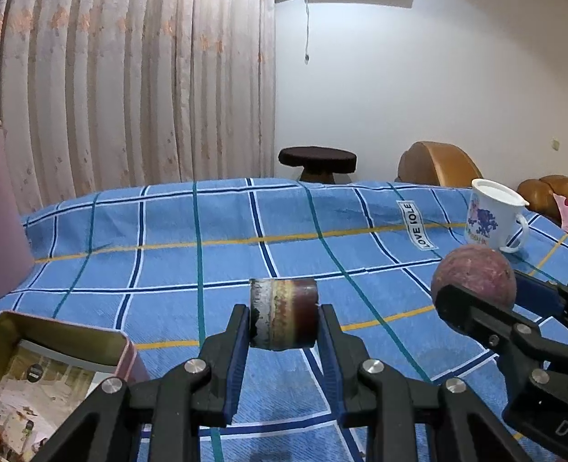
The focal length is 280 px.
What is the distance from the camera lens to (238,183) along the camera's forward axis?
390 millimetres

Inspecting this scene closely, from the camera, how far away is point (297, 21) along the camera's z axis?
2054 mm

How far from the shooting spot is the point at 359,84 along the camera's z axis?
2.19 meters

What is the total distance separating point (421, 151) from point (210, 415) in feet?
5.44

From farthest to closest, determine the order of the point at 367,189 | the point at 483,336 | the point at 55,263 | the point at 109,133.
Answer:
1. the point at 109,133
2. the point at 367,189
3. the point at 55,263
4. the point at 483,336

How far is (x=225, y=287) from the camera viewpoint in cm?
27.1

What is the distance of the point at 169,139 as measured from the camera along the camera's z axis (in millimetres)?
1259

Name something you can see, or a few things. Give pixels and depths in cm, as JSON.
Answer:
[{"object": "purple fruit", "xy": [474, 274], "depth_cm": 11.0}, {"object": "dark stool", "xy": [316, 159], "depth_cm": 200.4}, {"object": "blue checked tablecloth", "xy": [196, 228], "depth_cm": 34.8}, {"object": "open metal tin", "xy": [64, 330], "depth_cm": 14.4}]

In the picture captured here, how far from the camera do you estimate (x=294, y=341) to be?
11.3cm

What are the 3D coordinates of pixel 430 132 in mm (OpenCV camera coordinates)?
(1307, -883, 2144)

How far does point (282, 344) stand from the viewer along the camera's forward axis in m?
0.11

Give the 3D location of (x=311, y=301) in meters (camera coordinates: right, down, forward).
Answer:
(0.012, 0.030, 0.117)

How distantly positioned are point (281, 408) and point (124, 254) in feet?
0.87

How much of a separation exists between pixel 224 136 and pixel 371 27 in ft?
5.40

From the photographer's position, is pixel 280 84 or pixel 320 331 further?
pixel 280 84

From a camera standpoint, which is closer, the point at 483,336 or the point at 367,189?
the point at 483,336

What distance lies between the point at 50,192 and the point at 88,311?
2.858 feet

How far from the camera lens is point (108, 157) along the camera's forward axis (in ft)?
3.31
